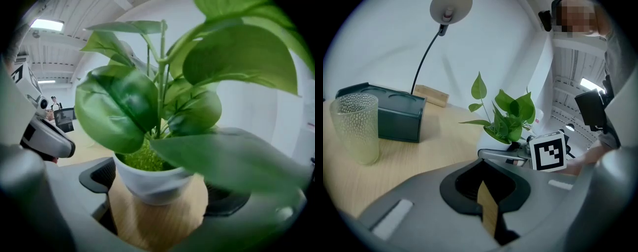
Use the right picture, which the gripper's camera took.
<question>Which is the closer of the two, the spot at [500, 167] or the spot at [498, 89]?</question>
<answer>The spot at [500, 167], I think.</answer>
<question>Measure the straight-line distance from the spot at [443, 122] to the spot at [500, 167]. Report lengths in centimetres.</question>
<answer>That's roughly 28.6 cm.</answer>
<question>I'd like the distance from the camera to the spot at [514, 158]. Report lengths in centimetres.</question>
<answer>13.1 cm.</answer>
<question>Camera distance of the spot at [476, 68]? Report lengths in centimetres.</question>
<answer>Close to 58.5 cm.</answer>
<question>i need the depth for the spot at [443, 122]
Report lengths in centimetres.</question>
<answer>Around 29.4 cm.</answer>
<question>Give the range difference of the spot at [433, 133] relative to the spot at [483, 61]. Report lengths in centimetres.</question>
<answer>Looks like -36.8 cm.</answer>
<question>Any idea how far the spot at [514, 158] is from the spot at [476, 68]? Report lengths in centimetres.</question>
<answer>About 74.3 cm, straight-line.</answer>
